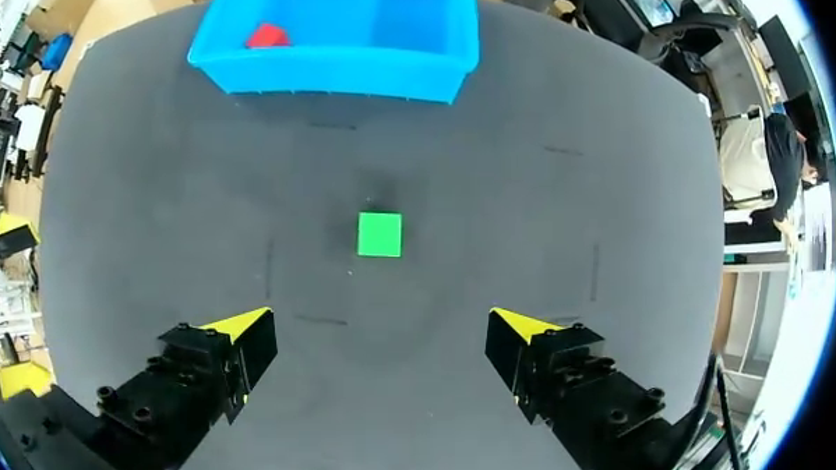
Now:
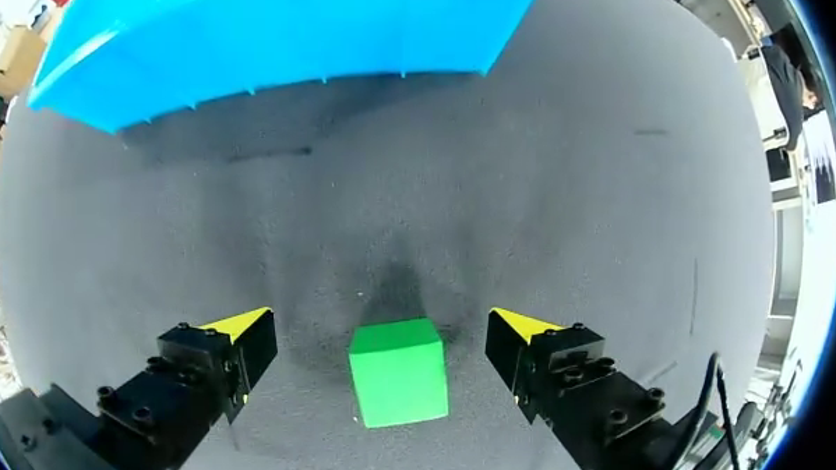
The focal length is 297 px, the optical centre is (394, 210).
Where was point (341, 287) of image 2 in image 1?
[359, 193]
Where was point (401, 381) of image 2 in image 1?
[380, 226]
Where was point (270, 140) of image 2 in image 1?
[336, 119]
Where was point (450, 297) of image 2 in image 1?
[410, 207]
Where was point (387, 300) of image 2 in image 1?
[379, 202]
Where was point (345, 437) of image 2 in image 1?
[341, 282]
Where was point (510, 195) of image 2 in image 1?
[448, 165]
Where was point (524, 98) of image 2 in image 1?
[468, 118]
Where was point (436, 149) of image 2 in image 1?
[415, 137]
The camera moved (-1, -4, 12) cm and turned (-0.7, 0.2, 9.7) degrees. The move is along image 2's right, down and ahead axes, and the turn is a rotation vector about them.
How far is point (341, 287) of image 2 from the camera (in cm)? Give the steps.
Match in image 1: (359, 193)
Lens distortion: small
Without the rotation = (359, 193) rotated by (0.7, -0.2, -9.7) degrees = (355, 196)
Shift in y = 196 - 287 = -91 px
Pixels from centre = 196 - 210 = -14 px
Depth = (focal length · move down - pixels from centre · move ahead) / shift = (297 · (-4) - (-14) · 12) / (-91) = (-1188 - (-168)) / (-91) = -1020 / (-91) = 11.2 cm
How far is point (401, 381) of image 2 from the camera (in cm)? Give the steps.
Match in image 1: (380, 226)
Lens distortion: too large to triangulate
Depth by eye ≈ 7.5 cm
